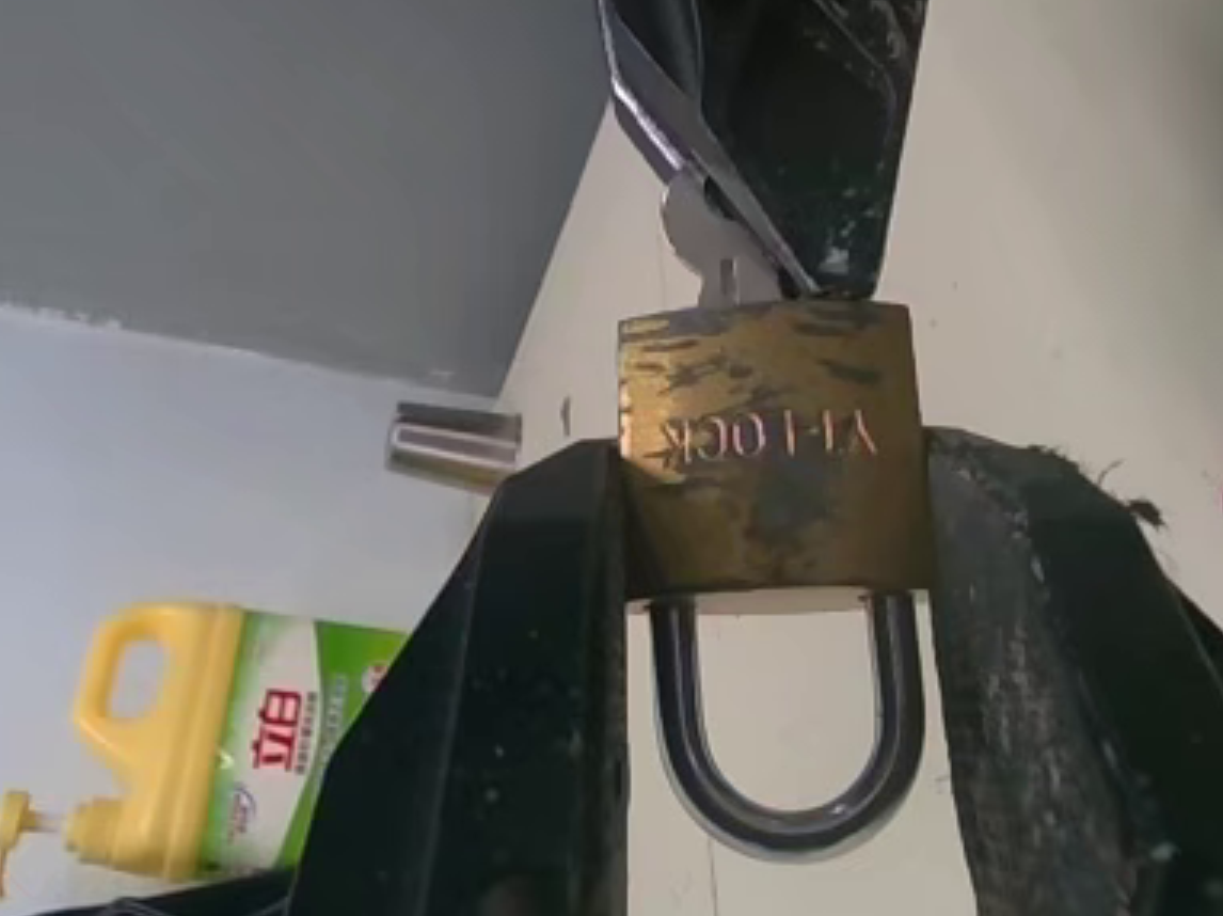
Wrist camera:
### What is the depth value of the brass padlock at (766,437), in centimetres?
About 9.6 cm

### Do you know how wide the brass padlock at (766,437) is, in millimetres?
About 23 mm

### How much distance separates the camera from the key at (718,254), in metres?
About 0.113 m

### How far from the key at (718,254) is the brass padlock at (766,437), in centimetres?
About 2.3 cm

